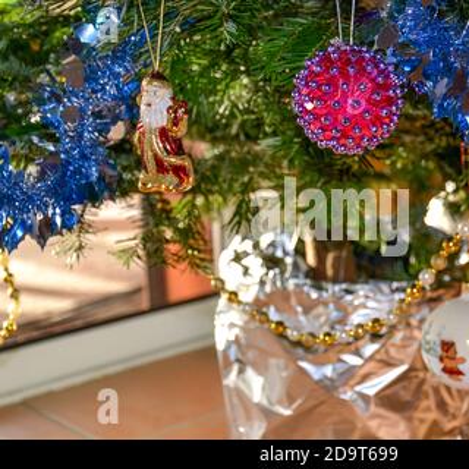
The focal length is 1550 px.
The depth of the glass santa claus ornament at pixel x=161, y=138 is 1093 millimeters.
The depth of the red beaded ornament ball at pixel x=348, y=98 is 1061 millimeters.
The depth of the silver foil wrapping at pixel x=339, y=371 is 1409 millimeters.
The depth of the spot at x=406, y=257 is 1419 millimeters.
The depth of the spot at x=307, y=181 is 1317 millimeters.
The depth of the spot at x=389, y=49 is 1078 millimeters.
